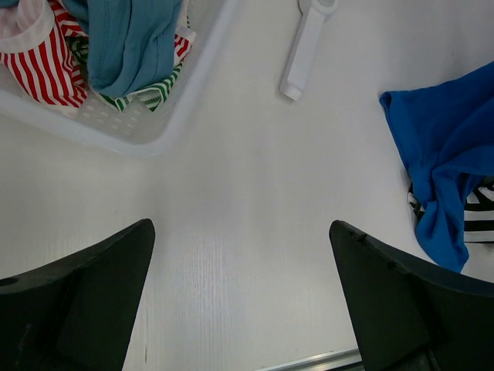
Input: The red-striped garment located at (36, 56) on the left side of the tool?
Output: yep
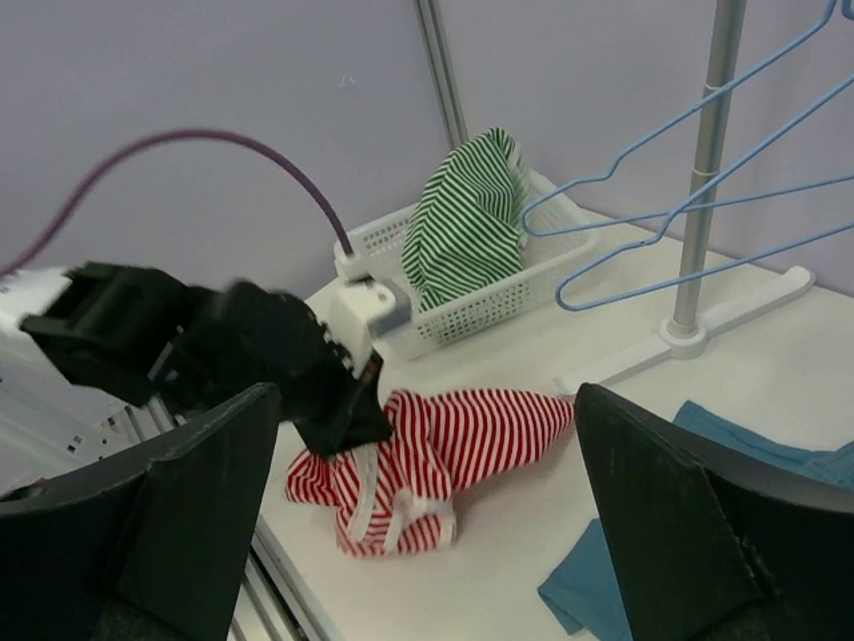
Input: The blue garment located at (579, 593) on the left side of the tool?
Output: nope
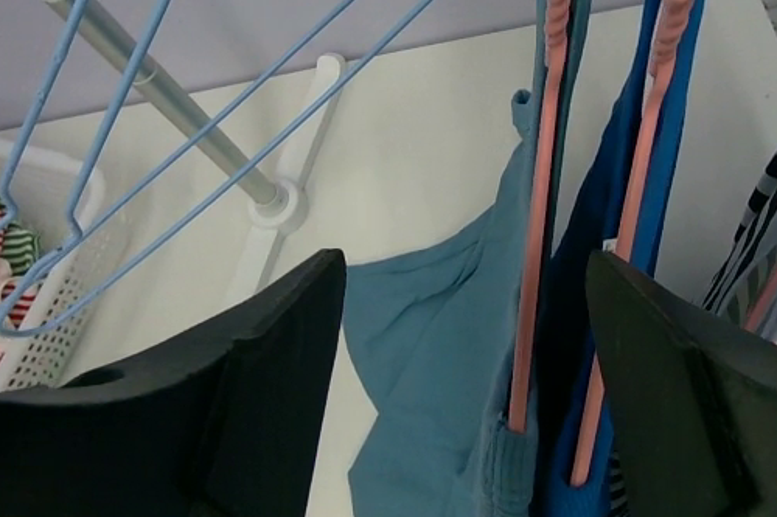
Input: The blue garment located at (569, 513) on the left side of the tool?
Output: nope
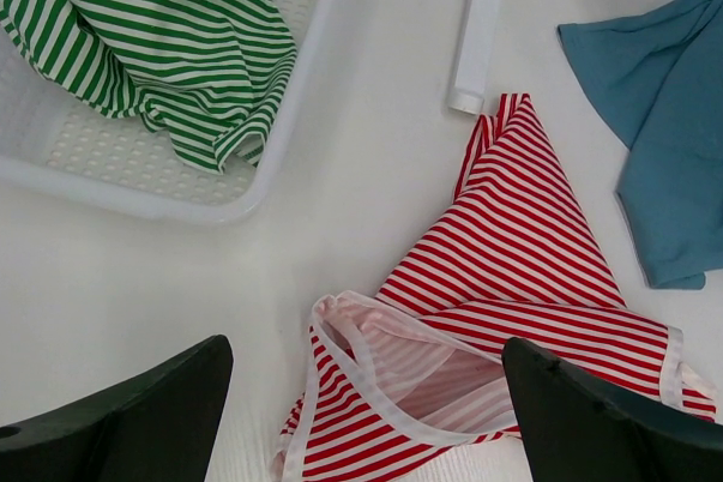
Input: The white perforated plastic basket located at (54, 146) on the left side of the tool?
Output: yep
